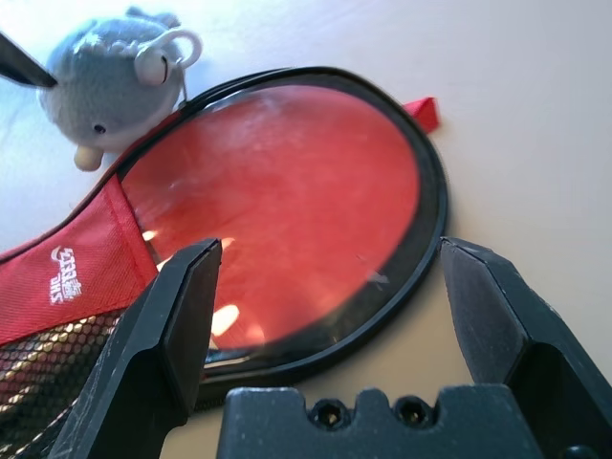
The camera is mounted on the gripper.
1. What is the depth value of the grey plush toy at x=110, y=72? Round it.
19 centimeters
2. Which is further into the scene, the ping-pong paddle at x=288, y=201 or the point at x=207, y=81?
the point at x=207, y=81
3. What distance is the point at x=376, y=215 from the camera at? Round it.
18 centimeters
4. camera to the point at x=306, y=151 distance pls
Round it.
21 centimeters
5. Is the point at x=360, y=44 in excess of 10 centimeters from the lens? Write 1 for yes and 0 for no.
1
